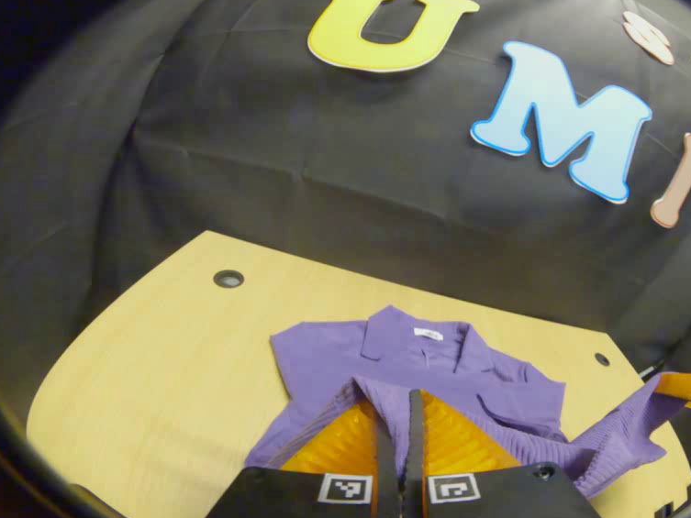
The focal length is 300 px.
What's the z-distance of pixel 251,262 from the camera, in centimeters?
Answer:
62
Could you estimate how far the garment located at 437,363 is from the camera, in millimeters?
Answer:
428
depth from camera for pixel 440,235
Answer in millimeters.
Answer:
599
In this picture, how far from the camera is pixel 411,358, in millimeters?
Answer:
427
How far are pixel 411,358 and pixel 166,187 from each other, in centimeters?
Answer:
83
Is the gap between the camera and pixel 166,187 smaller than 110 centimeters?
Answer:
yes
